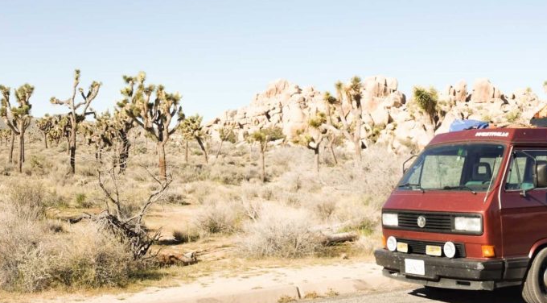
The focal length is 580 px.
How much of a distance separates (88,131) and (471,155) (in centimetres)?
4213

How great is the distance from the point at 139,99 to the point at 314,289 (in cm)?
2641

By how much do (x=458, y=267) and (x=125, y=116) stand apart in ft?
95.8

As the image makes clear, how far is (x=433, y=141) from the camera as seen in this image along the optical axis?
8.70m

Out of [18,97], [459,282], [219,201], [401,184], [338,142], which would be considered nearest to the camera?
[459,282]

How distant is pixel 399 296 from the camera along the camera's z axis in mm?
8400

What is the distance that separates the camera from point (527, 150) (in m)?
7.52

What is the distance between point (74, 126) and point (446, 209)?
97.5 ft

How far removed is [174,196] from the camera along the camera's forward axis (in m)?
24.0

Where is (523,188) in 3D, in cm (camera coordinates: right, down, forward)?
(324, 49, 725)

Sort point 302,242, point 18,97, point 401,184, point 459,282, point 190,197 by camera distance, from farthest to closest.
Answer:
point 18,97
point 190,197
point 302,242
point 401,184
point 459,282

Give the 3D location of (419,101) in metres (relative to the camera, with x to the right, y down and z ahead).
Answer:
(8.84, -3.00, 34.46)

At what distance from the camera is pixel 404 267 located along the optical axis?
302 inches

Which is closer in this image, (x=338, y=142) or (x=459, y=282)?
(x=459, y=282)

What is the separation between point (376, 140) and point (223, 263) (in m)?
39.0

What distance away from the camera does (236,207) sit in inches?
691

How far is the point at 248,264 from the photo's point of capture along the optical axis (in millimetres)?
11499

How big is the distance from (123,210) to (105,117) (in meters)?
30.9

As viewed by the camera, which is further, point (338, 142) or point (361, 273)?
point (338, 142)

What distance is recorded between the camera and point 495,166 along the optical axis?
24.1 ft

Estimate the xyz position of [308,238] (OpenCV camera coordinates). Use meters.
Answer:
(0.76, 1.85, 12.42)

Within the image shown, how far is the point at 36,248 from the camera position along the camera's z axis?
9.54 metres

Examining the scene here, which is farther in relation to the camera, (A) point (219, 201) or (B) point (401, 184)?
(A) point (219, 201)
